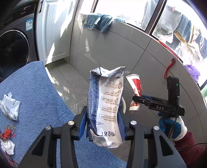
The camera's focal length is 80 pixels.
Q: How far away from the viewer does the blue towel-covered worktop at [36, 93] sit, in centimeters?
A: Approximately 19 cm.
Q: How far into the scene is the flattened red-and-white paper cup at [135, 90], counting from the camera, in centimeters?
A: The depth is 23 cm.
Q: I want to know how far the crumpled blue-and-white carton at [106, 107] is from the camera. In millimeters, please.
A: Depth: 106 mm.
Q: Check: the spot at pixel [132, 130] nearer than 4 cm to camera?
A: No.
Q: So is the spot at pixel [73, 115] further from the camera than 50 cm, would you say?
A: No.
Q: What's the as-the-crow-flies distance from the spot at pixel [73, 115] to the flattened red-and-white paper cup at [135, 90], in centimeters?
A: It's about 20 cm.
